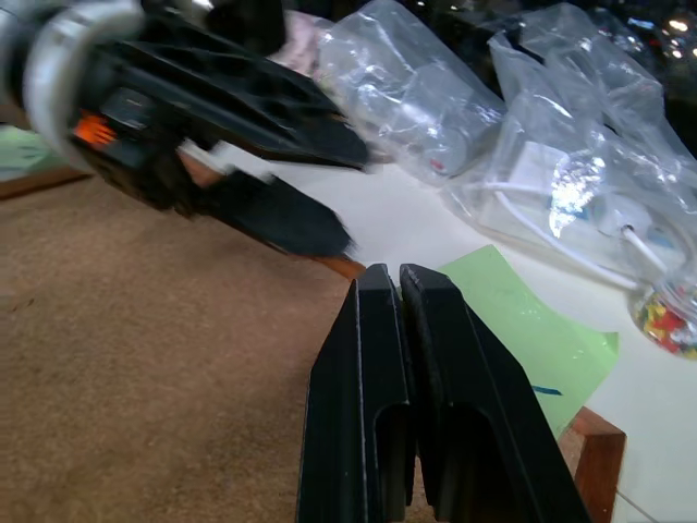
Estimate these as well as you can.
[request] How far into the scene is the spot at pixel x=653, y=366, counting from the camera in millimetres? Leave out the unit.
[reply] 301
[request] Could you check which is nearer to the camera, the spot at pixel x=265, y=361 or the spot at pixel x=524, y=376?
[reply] spot at pixel x=524, y=376
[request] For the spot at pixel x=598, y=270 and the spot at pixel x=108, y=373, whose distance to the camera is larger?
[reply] spot at pixel x=598, y=270
